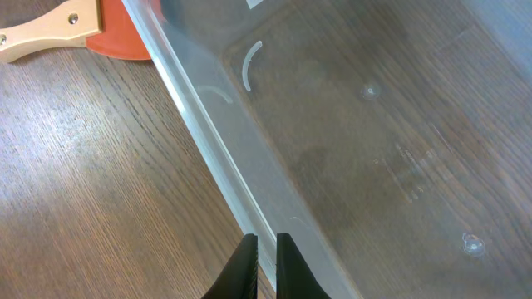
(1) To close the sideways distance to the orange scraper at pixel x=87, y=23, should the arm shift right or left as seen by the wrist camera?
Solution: left
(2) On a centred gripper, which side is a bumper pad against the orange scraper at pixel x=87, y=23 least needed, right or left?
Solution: right
